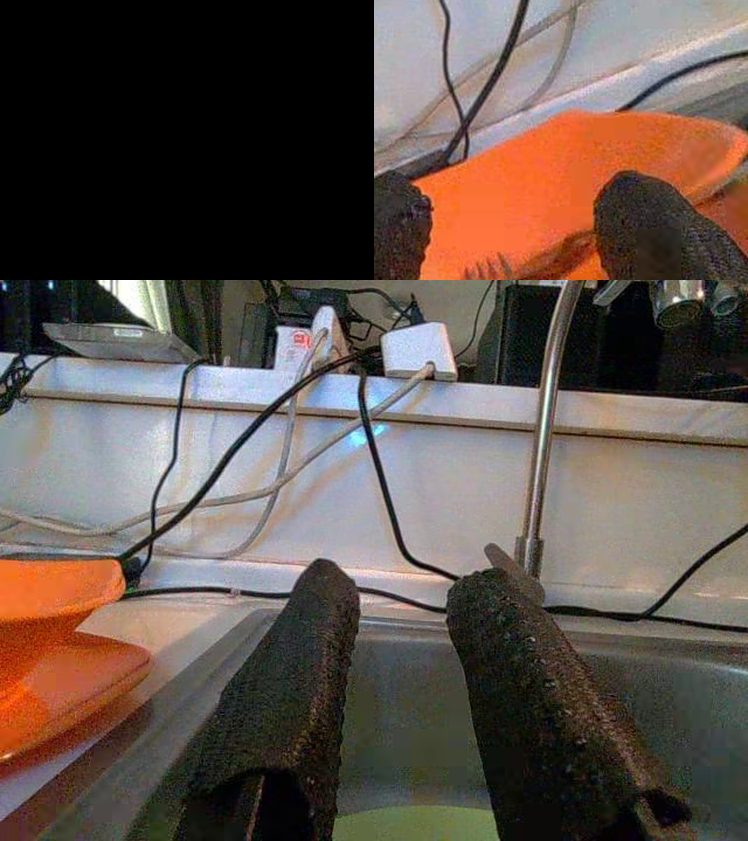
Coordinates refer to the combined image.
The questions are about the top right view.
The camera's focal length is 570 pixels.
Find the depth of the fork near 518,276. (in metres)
0.256m
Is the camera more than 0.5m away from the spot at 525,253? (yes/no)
no
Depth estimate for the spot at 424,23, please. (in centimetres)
49.1cm
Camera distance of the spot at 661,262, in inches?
3.1in
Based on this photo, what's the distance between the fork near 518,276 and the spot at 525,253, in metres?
0.021m
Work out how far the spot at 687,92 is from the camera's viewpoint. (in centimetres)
50.8cm
